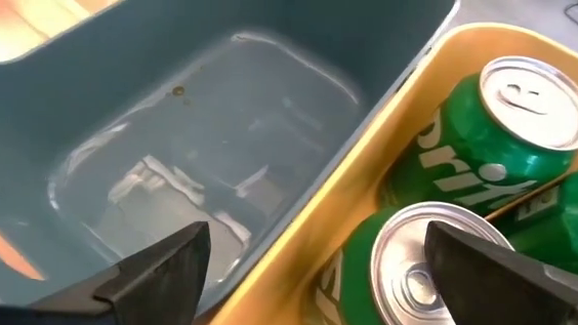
(1) The empty blue bin located at <219, 154> is the target. Which way does the green can located at <420, 272> have to move in the image to reach it, right or left?
Solution: left
(2) Answer down or up: on screen, which way is the green can located at <420, 272> from the empty blue bin located at <219, 154>?
Solution: down
(3) In camera depth, does carrying the empty blue bin located at <219, 154> to the green can located at <420, 272> take it farther from the lens or closer to the lens?
Solution: closer
